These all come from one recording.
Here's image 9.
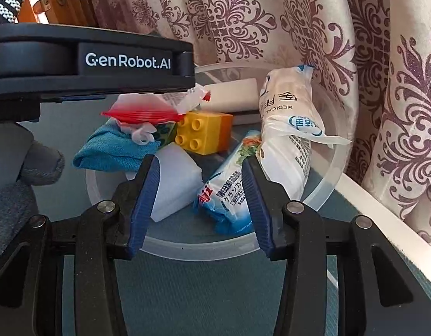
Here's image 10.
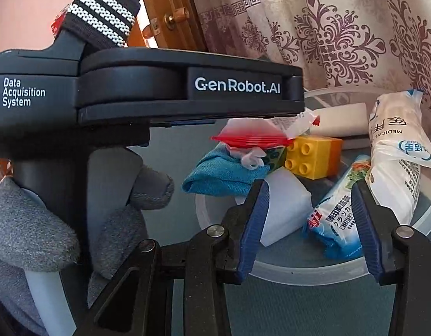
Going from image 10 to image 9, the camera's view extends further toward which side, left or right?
right
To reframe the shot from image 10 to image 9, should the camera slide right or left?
right
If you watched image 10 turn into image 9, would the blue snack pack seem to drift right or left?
left
